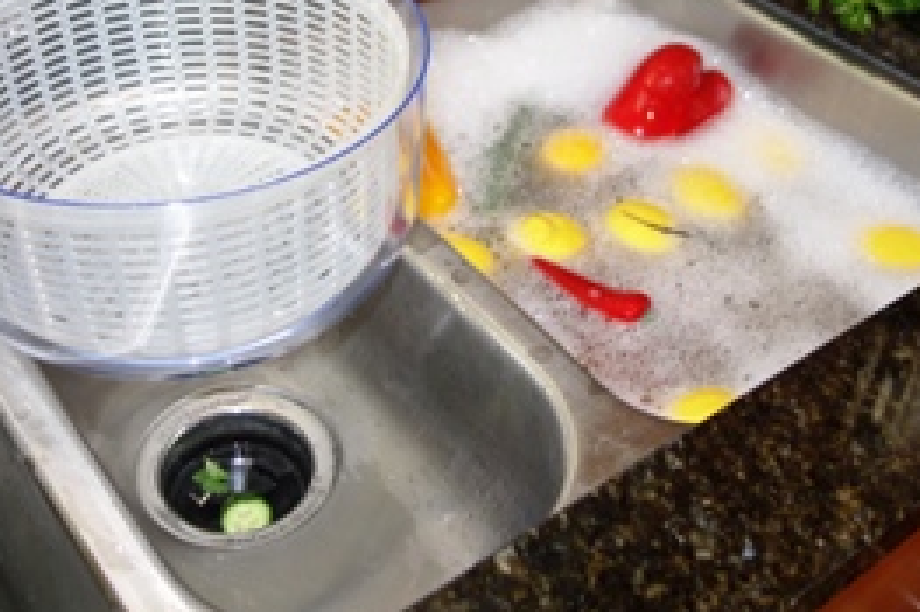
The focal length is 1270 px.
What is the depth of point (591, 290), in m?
0.870
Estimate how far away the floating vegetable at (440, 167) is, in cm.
94.4
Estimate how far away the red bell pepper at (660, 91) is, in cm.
103.9
